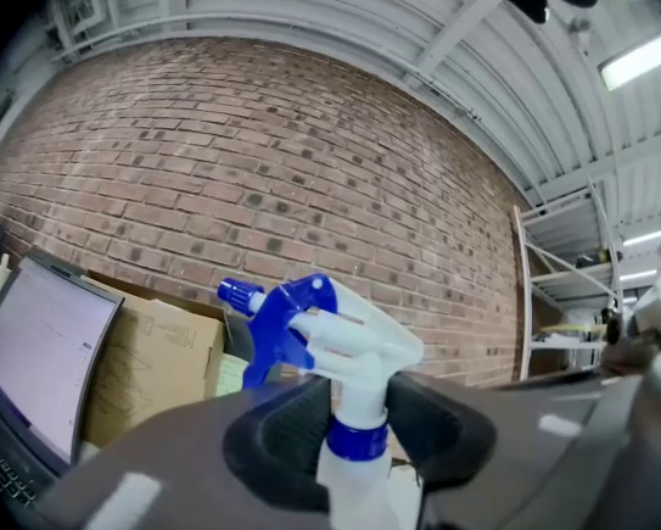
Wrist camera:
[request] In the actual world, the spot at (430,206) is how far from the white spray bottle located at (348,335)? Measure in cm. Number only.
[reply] 78.4
